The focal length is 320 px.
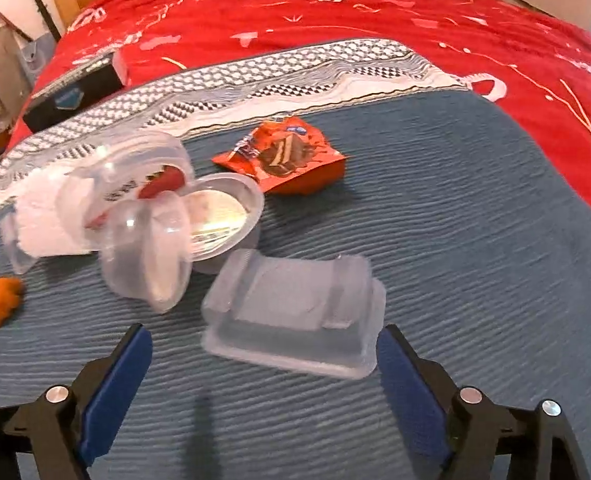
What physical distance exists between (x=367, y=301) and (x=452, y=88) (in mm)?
314

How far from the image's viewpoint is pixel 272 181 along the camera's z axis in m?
0.193

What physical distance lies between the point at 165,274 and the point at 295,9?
0.627 metres

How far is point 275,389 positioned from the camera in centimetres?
13.9

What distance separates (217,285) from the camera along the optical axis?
0.152 m

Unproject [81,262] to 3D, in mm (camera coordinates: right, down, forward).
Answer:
(-159, 17, 201)

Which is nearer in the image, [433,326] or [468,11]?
[433,326]

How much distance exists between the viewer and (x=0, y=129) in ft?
3.346

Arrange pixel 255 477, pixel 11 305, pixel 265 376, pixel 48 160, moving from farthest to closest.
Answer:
pixel 48 160 → pixel 11 305 → pixel 265 376 → pixel 255 477

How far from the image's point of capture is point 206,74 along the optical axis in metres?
0.366

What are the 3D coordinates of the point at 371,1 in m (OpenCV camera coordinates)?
(0.205, -0.586, 0.615)

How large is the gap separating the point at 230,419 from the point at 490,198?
0.740 ft

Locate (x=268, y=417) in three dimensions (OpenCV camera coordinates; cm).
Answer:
(-1.0, 8.1, 13.0)

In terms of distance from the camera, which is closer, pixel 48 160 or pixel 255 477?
pixel 255 477

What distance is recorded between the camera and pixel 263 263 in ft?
0.524

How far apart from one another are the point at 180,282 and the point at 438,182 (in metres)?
0.191

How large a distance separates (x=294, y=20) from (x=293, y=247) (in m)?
0.501

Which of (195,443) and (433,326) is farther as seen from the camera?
(433,326)

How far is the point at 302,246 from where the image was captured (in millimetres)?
197

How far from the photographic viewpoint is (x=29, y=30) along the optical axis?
3.290 ft

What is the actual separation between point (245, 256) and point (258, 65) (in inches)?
12.54

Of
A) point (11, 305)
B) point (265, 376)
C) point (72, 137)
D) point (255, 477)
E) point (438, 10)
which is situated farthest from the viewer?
point (438, 10)

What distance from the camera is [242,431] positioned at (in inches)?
4.96
